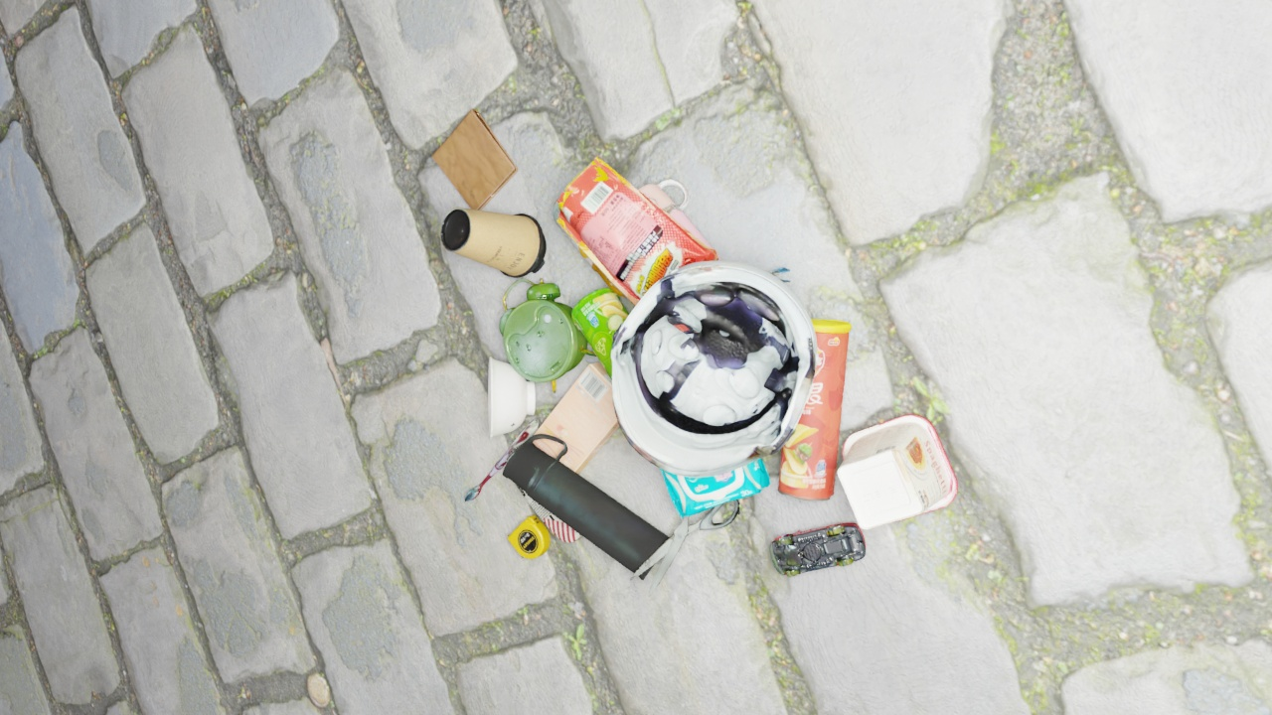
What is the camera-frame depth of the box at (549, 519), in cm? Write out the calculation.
Edge pixels: (548, 434), (560, 540)
Physical size across the view: about 15.5 cm
Size in pixels = sqrt((560 - 548)^2 + (540 - 434)^2) = 107 px
Focal length: about 910 px
Depth = focal length * physical size / size in pixels = 910 * 15.5 / 107 = 131.8 cm
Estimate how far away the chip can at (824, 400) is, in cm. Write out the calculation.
Edge pixels: (824, 319), (804, 499)
Physical size across the view: about 21.9 cm
Size in pixels = sqrt((824 - 804)^2 + (499 - 319)^2) = 181 px
Depth = focal length * physical size / size in pixels = 910 * 21.9 / 181 = 110.1 cm
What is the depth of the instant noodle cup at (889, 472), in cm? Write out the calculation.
Edge pixels: (843, 490), (947, 454)
Physical size across the view: about 12.6 cm
Size in pixels = sqrt((947 - 843)^2 + (490 - 454)^2) = 110 px
Depth = focal length * physical size / size in pixels = 910 * 12.6 / 110 = 104.2 cm
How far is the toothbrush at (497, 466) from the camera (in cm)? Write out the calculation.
Edge pixels: (530, 432), (466, 501)
Physical size across the view: about 14.1 cm
Size in pixels = sqrt((530 - 466)^2 + (501 - 432)^2) = 94 px
Depth = focal length * physical size / size in pixels = 910 * 14.1 / 94 = 136.5 cm
